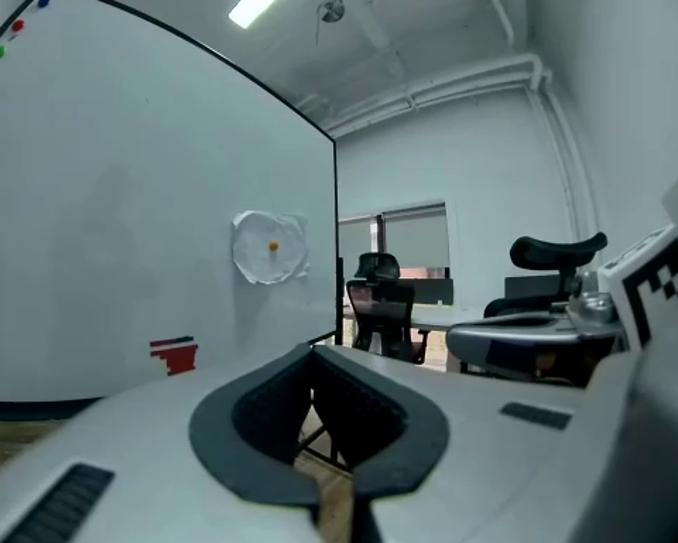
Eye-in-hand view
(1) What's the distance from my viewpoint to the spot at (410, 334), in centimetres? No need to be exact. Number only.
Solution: 152
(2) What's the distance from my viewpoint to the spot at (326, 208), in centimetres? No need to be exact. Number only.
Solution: 85
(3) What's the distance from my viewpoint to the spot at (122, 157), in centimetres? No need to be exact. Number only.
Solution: 24
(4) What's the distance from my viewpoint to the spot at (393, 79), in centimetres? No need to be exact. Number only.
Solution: 201
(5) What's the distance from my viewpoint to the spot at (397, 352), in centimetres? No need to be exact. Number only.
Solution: 152
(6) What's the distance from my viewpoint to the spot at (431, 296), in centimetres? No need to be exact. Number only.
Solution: 197
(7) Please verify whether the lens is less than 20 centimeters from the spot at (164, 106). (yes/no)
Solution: No
